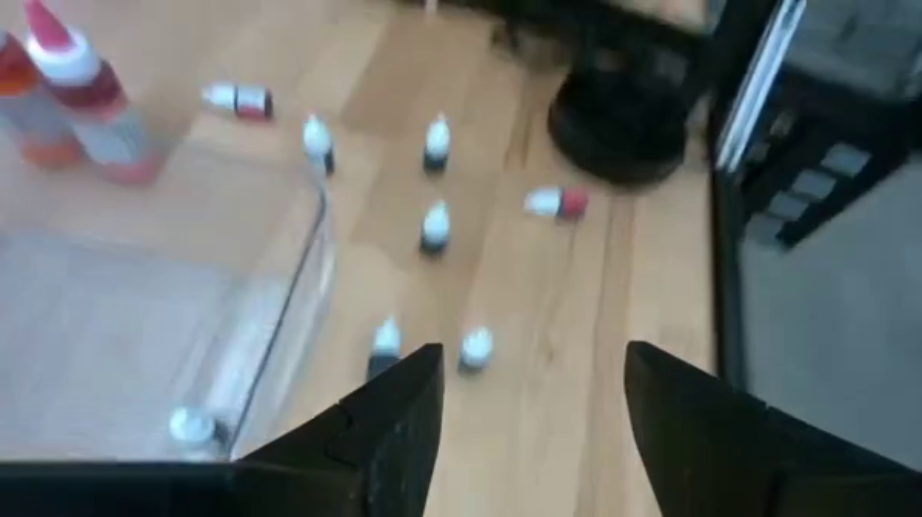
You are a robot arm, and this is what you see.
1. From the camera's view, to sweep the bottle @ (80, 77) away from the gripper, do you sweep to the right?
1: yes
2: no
2: no
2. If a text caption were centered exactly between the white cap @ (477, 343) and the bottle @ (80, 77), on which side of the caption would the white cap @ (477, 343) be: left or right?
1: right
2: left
1: right
